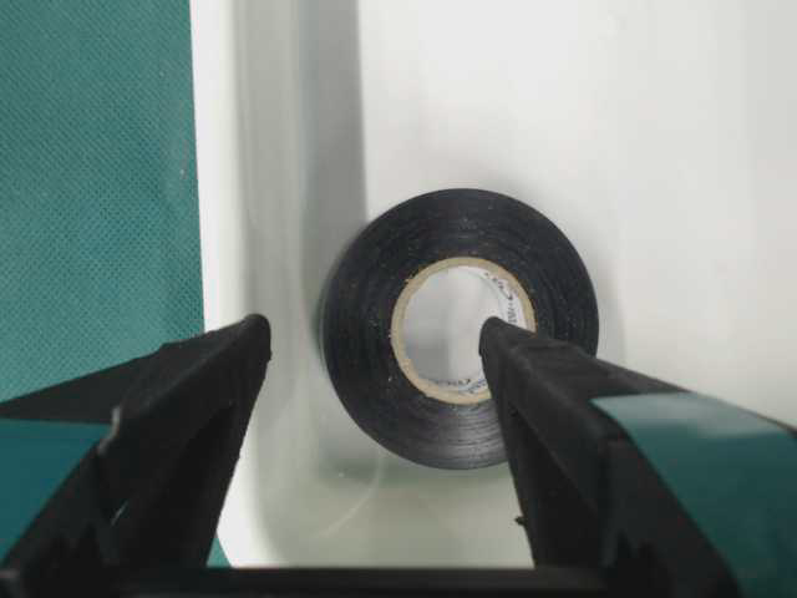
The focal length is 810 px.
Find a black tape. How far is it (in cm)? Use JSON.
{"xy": [461, 218], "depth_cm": 20.3}
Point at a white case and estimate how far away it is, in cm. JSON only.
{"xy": [624, 126], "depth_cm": 22.9}
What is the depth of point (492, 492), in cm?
21.6
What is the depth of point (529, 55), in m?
0.220
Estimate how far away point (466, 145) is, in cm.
21.9
